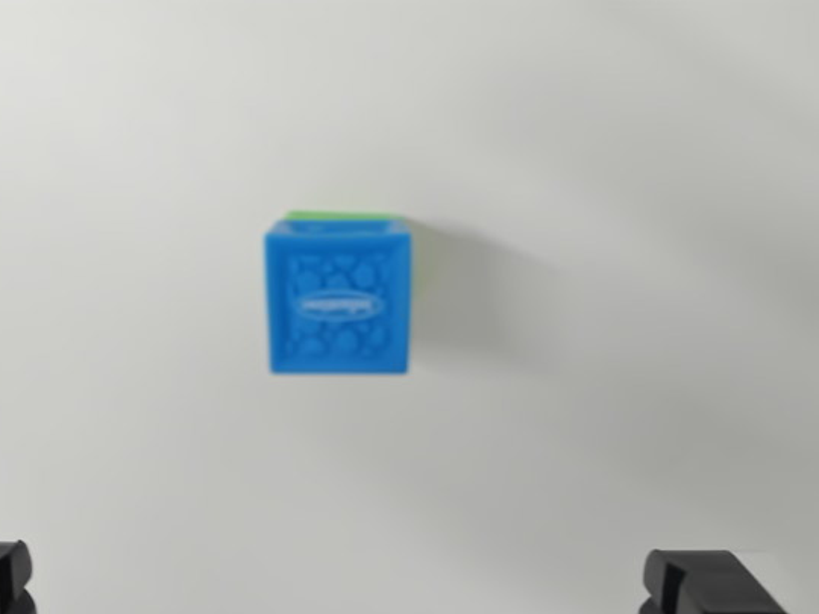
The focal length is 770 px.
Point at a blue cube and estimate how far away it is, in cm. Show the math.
Position in the image: (338, 275)
Endpoints: (269, 296), (410, 296)
Span in the image = 410 - 269 = 141 px
Real span ≈ 5.2 cm
Distance from the camera = focal length × real span / span in the image = 770 × 5.2 / 141 = 28.4 cm
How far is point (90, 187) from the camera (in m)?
0.370
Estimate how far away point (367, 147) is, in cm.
36.5
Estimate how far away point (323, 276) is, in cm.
28.2
